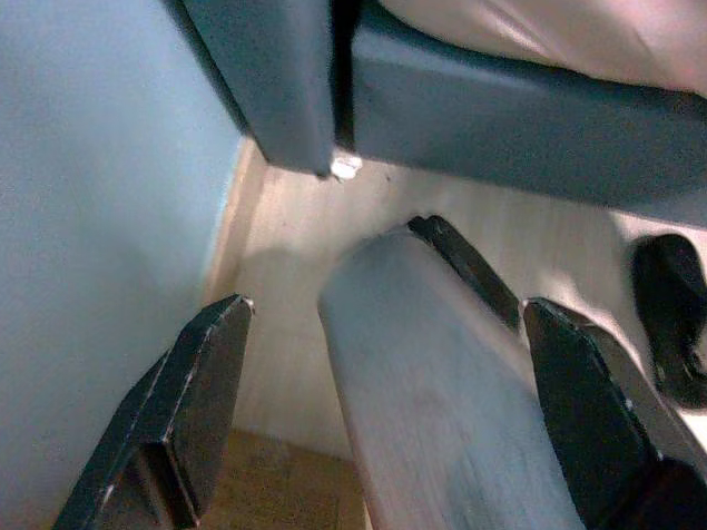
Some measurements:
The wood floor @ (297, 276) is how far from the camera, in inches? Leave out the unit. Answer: 23.0
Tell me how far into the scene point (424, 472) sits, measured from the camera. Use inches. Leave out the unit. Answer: 3.9
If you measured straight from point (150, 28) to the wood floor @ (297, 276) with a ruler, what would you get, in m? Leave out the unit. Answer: 0.331
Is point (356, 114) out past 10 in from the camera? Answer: yes
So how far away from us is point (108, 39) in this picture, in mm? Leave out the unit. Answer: 282
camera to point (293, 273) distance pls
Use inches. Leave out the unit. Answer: 23.1
